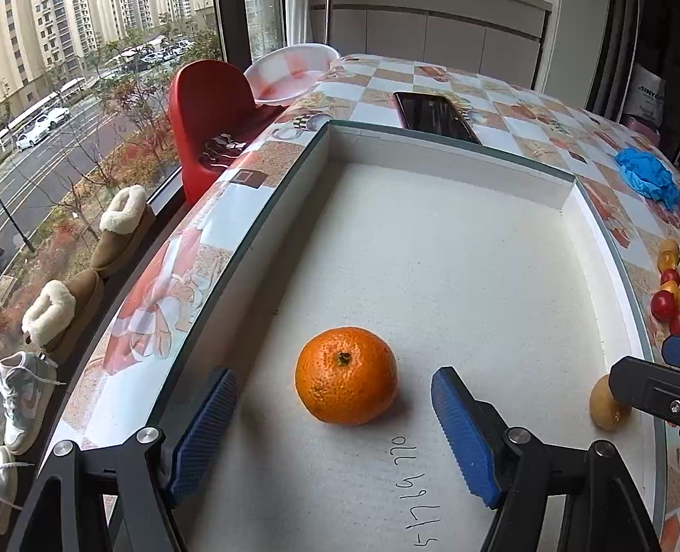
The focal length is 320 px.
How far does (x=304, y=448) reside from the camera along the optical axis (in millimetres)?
112

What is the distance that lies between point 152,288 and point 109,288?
0.655m

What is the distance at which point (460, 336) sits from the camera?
5.80 inches

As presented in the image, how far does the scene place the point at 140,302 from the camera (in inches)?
6.19

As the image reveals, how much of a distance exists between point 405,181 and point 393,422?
0.177 metres

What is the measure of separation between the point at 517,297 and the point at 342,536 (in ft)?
0.493

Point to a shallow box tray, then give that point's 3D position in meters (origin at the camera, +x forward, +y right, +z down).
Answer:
[439,142], at (0.222, 0.077, -0.103)

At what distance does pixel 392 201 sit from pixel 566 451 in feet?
0.610

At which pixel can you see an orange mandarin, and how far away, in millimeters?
(345, 374), 101 millimeters

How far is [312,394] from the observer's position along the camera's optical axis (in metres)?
0.102

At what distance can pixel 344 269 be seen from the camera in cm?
17.5

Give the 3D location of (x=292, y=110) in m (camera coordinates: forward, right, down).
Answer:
(0.321, -0.052, -0.186)

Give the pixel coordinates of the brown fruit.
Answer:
(608,401)

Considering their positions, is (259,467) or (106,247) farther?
(106,247)

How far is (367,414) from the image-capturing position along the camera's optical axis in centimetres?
10.2

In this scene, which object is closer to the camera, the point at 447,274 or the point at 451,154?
the point at 447,274

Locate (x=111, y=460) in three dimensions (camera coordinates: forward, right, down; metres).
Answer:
(0.058, -0.060, 0.048)

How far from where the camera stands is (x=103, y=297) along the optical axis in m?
0.617

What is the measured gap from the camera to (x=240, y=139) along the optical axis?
0.800 metres

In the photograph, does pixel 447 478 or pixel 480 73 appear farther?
pixel 480 73
